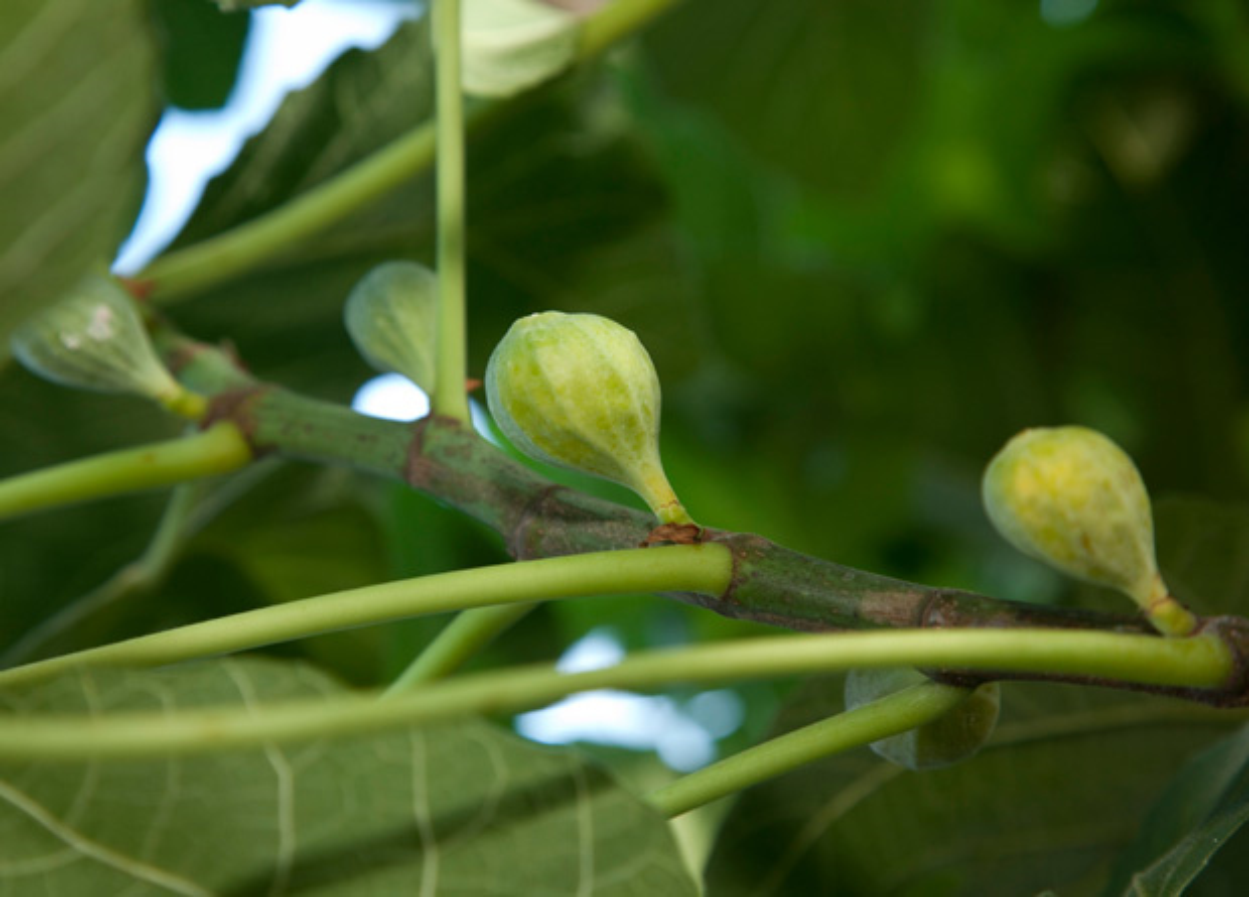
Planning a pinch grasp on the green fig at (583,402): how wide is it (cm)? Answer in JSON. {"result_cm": 2.5}
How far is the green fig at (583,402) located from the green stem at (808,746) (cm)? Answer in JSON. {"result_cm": 6.3}
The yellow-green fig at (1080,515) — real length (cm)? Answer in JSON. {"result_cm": 4.0}
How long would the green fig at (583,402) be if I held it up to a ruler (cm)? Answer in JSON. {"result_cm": 4.2}
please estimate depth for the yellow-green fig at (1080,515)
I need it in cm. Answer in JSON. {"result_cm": 31.1}
